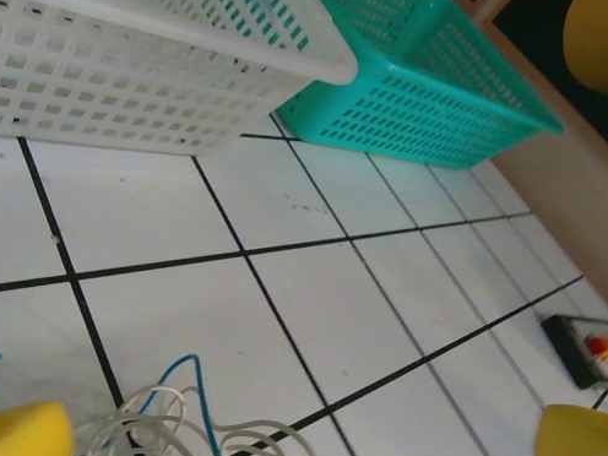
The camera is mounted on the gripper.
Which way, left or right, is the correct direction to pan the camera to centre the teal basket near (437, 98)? Right.
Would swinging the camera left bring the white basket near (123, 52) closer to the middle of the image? Yes.
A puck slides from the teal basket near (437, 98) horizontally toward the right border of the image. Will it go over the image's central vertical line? No.
